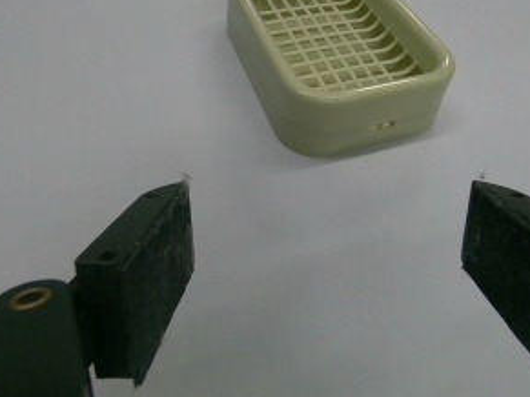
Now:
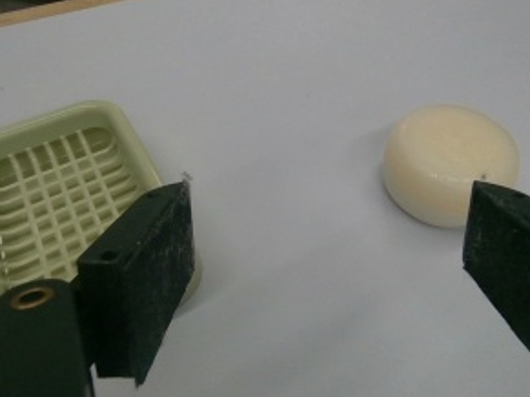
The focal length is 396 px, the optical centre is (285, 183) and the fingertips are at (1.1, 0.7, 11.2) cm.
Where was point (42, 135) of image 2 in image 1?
out of view
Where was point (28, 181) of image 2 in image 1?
[282, 12]
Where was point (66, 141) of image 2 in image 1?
out of view
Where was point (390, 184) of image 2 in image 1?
out of view
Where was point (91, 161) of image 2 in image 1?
[334, 8]
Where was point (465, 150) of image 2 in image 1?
out of view
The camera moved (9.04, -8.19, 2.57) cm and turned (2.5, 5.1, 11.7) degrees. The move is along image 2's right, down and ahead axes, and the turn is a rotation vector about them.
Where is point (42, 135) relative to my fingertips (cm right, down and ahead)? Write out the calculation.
In image 1: out of view, so can't triangulate
Estimated depth ~ 20.8 cm
Right of the camera = (x - centre x) * depth / focal length = (42 - 285) * 20.8 / 396 = -12.8 cm
Down from the camera = (y - centre y) * depth / focal length = (135 - 183) * 20.8 / 396 = -2.5 cm
Offset = (right, down, depth) - fingertips = (-12.8, -2.5, 20.8) - (1.1, 0.7, 11.2) = (-13.9, -3.2, 9.6) cm
Is that point where the fingertips would close? no
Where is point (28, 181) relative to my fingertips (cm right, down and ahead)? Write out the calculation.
In image 1: (282, 12)
Lens distortion: small
With the camera's turn undone = (282, 12) rotated by (-2.5, -5.1, -11.7) degrees = (215, 38)
Shift in x = 215 - 28 = 187 px
Pixels from centre = 215 - 285 = -70 px
Depth = (focal length * move right - pixels from centre * move ahead) / shift = (396 * 9.04 - (-70) * 2.57) / 187 = (3579.84 - (-179.9)) / 187 = 3759.74 / 187 = 20.1 cm
Right of the camera ~ -13.2 cm
Down from the camera ~ -0.1 cm
Offset = (right, down, depth) - fingertips = (-13.2, -0.1, 20.1) - (1.1, 0.7, 11.2) = (-14.3, -0.8, 8.9) cm
Is that point where the fingertips would close? no
